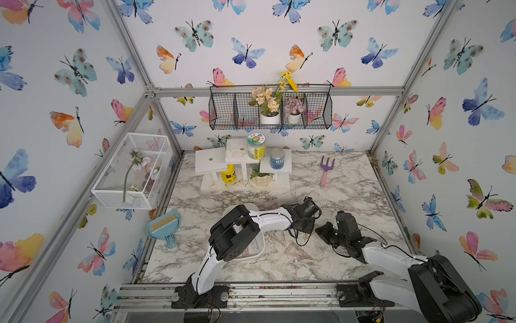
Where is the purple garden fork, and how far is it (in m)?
(326, 167), 1.164 m
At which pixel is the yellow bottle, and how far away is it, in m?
(229, 176), 1.014 m
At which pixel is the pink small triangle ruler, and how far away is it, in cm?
(304, 254), 85.6 cm
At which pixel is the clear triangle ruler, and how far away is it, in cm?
(279, 235), 90.8 cm
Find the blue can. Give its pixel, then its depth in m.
(277, 154), 0.898 m
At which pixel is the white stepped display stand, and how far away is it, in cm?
(229, 167), 97.9 cm
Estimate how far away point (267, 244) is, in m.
0.89
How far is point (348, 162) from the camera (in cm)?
119.2
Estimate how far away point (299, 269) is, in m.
0.82
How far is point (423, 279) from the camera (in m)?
0.43
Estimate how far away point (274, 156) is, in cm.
88.3
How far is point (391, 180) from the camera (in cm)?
116.5
